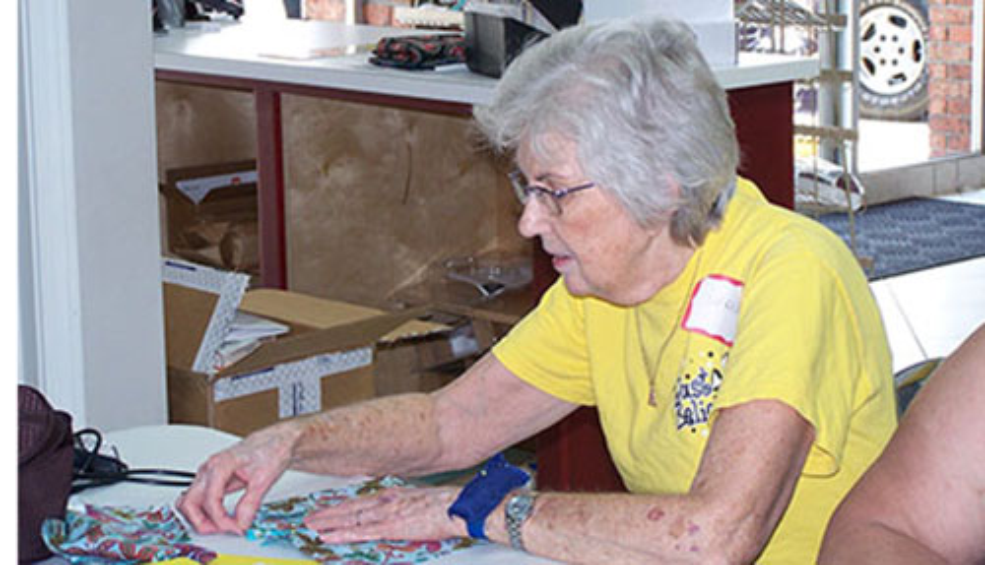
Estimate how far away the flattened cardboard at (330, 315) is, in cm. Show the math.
Opposite edges: (246, 292), (443, 331)
Physical size: about 30.5 cm
Size in pixels = sqrt((443 - 246)^2 + (331 - 292)^2) = 201 px
Focal length: about 2020 px
Depth = focal length * physical size / size in pixels = 2020 * 30.5 / 201 = 306.5 cm
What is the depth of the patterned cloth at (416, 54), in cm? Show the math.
Opposite edges: (369, 57), (464, 51)
Physical size: about 15.1 cm
Size in pixels = sqrt((464 - 369)^2 + (57 - 51)^2) = 95 px
Depth = focal length * physical size / size in pixels = 2020 * 15.1 / 95 = 321.1 cm
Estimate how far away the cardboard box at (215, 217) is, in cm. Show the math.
Opposite edges: (228, 162), (228, 270)
Physical size: about 21.3 cm
Size in pixels = 270 - 162 = 108 px
Depth = focal length * physical size / size in pixels = 2020 * 21.3 / 108 = 398.4 cm
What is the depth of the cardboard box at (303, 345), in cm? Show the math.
Opposite edges: (161, 272), (446, 330)
Physical size: about 40.7 cm
Size in pixels = sqrt((446 - 161)^2 + (330 - 272)^2) = 291 px
Depth = focal length * physical size / size in pixels = 2020 * 40.7 / 291 = 282.5 cm
